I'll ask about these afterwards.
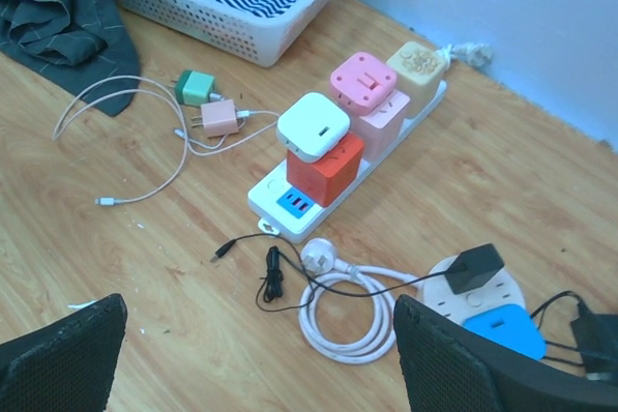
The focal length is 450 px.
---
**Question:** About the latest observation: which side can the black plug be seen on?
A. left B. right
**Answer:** B

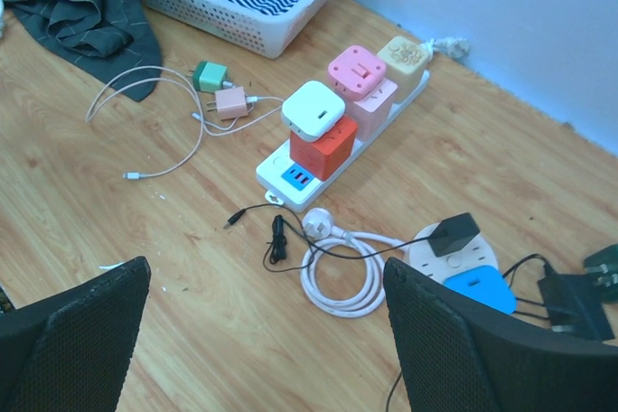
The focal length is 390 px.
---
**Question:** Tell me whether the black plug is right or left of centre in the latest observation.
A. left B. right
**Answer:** B

